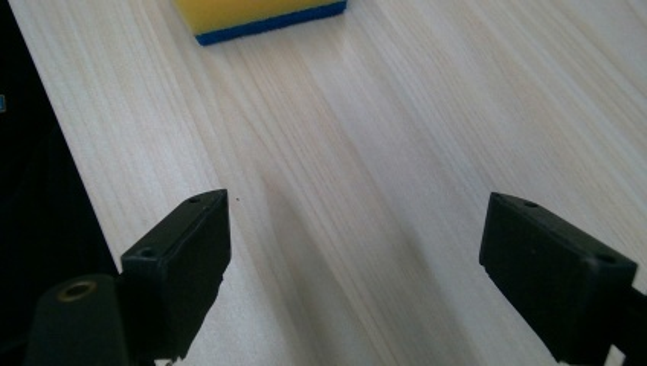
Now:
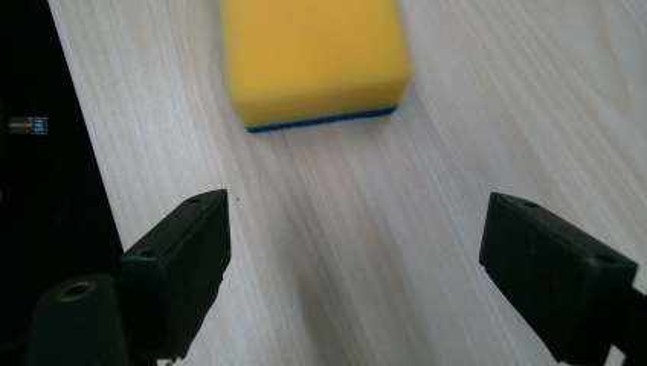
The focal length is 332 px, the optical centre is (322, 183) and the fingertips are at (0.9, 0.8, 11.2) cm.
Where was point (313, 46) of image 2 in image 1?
out of view
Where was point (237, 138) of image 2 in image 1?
[189, 52]
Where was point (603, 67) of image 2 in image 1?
out of view
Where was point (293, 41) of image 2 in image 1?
out of view
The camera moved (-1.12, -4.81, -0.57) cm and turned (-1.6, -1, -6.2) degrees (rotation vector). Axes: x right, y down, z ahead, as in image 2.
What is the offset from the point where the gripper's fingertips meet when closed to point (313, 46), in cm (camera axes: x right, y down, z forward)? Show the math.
Same point in image 1: out of view, so can't triangulate
Depth by eye ~ 12.4 cm
Right of the camera = (x - centre x) * depth / focal length = (313 - 322) * 12.4 / 332 = -0.3 cm
Down from the camera = (y - centre y) * depth / focal length = (46 - 183) * 12.4 / 332 = -5.1 cm
Offset = (right, down, depth) - fingertips = (-0.3, -5.1, 12.4) - (0.9, 0.8, 11.2) = (-1.2, -5.9, 1.2) cm
Would closing now pinch that exact spot? no
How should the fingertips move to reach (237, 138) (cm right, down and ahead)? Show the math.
Same point in image 1: (189, 52)
Lens distortion: small
Corrected for the turn = (189, 52) rotated by (1.6, 1, 6.2) degrees = (210, 29)
Parallax in y = 29 - 138 = -109 px
Pixels from centre = 29 - 183 = -154 px
Depth = (focal length * move down - pixels from centre * move ahead) / parallax = (332 * (-4.81) - (-154) * (-0.57)) / (-109) = (-1596.92 - 87.78) / (-109) = -1684.7 / (-109) = 15.5 cm
Right of the camera = (x - centre x) * depth / focal length = (237 - 322) * 15.5 / 332 = -4.0 cm
Down from the camera = (y - centre y) * depth / focal length = (138 - 183) * 15.5 / 332 = -2.1 cm
Offset = (right, down, depth) - fingertips = (-4.0, -2.1, 15.5) - (0.9, 0.8, 11.2) = (-4.9, -2.9, 4.3) cm
Would closing now pinch that exact spot? no
